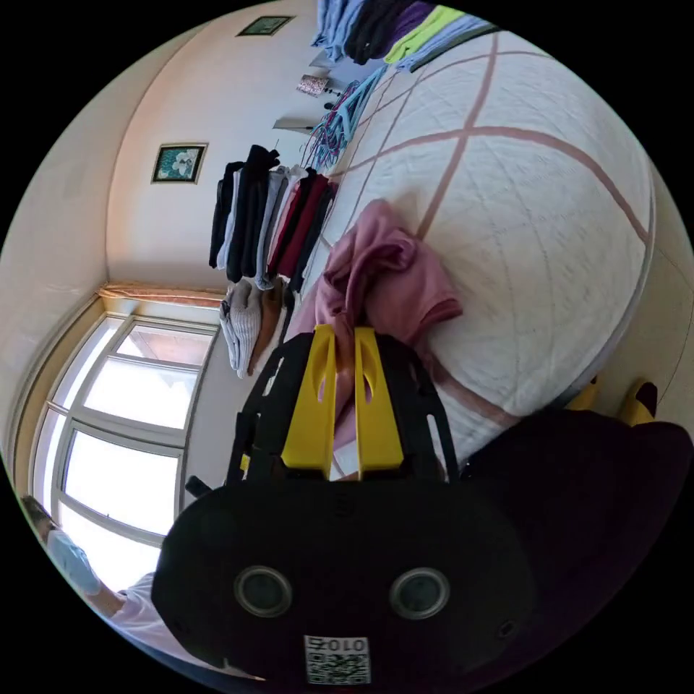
Operator: I want to know how far the point at x=276, y=191 is from the point at x=455, y=434.
(A) 1.525 m
(B) 0.564 m
(C) 2.506 m
(D) 0.928 m
Robot: (B) 0.564 m
Operator: If I'm looking through this camera, how far away is the point at x=462, y=345?
(A) 0.081 m
(B) 0.178 m
(C) 0.120 m
(D) 0.055 m
Robot: (C) 0.120 m
Operator: Camera distance of the point at x=223, y=435?
(A) 0.534 m
(B) 2.334 m
(C) 1.116 m
(D) 0.255 m
Robot: (C) 1.116 m
Operator: Camera distance of the point at x=278, y=225?
(A) 0.222 m
(B) 0.108 m
(C) 0.456 m
(D) 0.052 m
Robot: (C) 0.456 m
Operator: whats closer to the camera the point at x=455, y=434 or the point at x=276, y=191
(A) the point at x=276, y=191
(B) the point at x=455, y=434
Robot: (B) the point at x=455, y=434
Operator: What's the distance to the point at x=201, y=416 from the camera position?
(A) 1.145 m
(B) 0.641 m
Robot: (A) 1.145 m
Operator: distance camera the point at x=191, y=439
(A) 1.009 m
(B) 1.713 m
Robot: (A) 1.009 m
